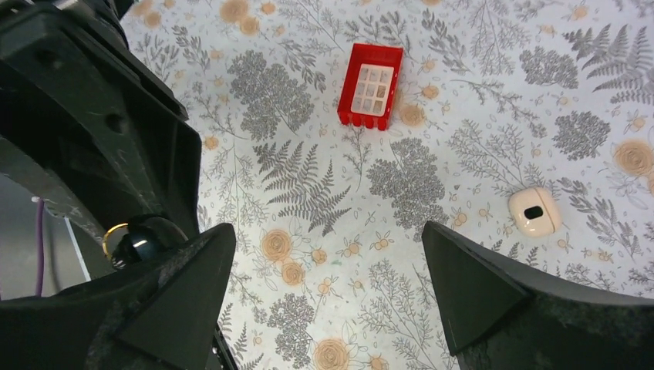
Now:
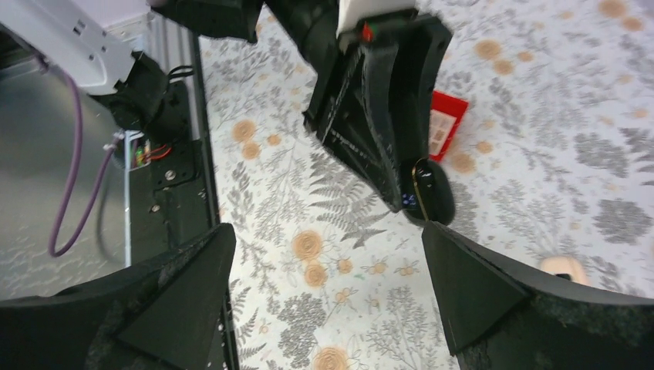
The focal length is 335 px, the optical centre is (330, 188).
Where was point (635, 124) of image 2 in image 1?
[577, 25]
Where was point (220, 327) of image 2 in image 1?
[214, 350]
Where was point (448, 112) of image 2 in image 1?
[384, 64]
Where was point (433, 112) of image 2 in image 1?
[369, 68]
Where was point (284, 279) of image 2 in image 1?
[264, 285]
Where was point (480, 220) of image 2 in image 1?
[443, 171]
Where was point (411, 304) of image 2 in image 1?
[393, 276]
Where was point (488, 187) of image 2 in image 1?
[443, 135]
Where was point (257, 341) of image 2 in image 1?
[254, 353]
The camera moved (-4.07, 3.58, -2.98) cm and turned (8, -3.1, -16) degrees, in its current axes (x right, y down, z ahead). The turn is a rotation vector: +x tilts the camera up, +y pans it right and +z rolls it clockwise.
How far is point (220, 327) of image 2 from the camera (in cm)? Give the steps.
Match in image 1: (214, 350)
Lens distortion: small
Corrected for the turn = (214, 350) rotated by (-8, 3.1, 16) degrees = (177, 368)
Parallax in x = 177 - 220 = -43 px
Pixels from centre = 177 - 330 = -153 px
Depth = (focal length * move right - pixels from centre * move ahead) / parallax = (335 * (-4.07) - (-153) * (-2.98)) / (-43) = (-1363.45 - 455.94) / (-43) = -1819.39 / (-43) = 42.3 cm
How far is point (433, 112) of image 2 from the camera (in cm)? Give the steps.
Match in image 1: (369, 68)
Lens distortion: small
Corrected for the turn = (369, 68) rotated by (-8, 3.1, 16) degrees = (410, 134)
Parallax in x = 410 - 433 = -23 px
Pixels from centre = 410 - 330 = 80 px
Depth = (focal length * move right - pixels from centre * move ahead) / parallax = (335 * (-4.07) - 80 * (-2.98)) / (-23) = (-1363.45 - (-238.4)) / (-23) = -1125.05 / (-23) = 48.9 cm
